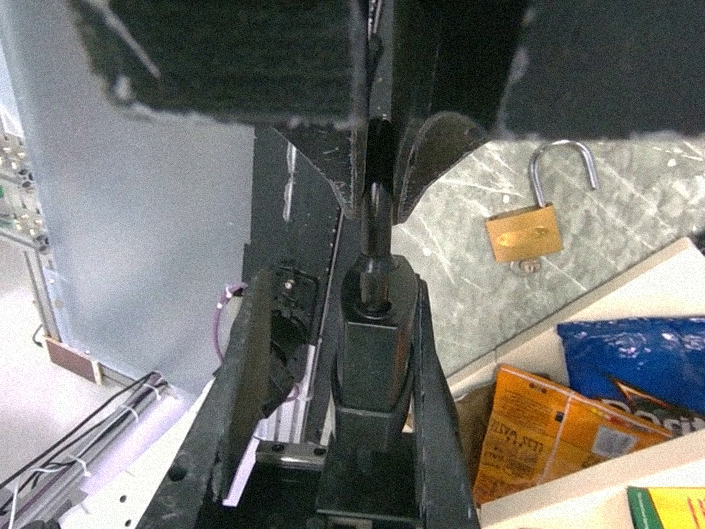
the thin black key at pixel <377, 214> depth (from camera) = 11.7cm
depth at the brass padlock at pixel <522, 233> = 43.6cm
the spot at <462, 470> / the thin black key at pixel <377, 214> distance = 8.9cm
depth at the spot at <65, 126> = 59.4cm
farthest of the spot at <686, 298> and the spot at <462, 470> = The spot at <686, 298>
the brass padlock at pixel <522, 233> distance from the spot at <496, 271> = 6.2cm
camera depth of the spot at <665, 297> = 40.6cm
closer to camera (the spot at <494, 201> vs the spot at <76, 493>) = The spot at <494, 201>
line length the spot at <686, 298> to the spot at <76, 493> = 83.8cm
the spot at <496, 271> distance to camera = 48.2cm
